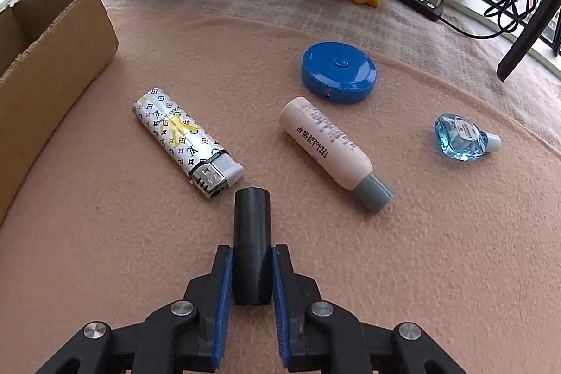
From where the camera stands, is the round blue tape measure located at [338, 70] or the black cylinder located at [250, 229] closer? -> the black cylinder
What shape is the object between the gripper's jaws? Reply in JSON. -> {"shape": "cylinder"}
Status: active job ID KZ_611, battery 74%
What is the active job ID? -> KZ_611
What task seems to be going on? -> The gripper seems to be picking up or putting down one of several small items on a cloth-covered surface.
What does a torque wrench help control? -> How tightly a fastener is turned
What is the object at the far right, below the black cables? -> It is a small clear bottle of blue liquid with a whitish cap.
